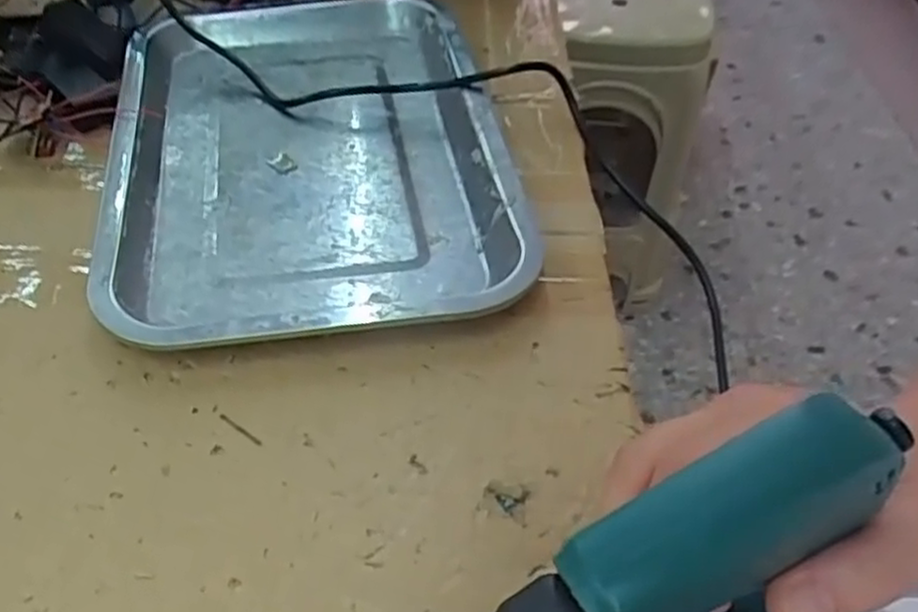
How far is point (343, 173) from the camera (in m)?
0.41
